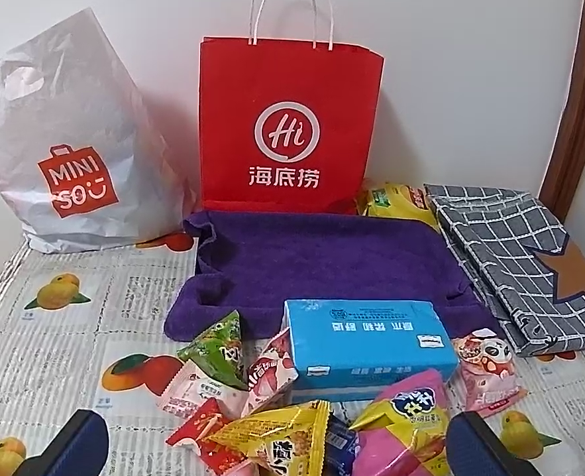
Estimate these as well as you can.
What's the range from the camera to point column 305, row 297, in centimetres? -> 47 cm.
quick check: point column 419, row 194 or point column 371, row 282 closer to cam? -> Point column 371, row 282.
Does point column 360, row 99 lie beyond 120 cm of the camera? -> No.
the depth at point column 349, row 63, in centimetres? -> 48 cm.
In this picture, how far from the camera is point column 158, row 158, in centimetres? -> 51 cm.
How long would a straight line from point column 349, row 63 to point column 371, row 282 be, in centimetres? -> 28 cm.
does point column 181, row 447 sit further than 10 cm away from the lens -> Yes.
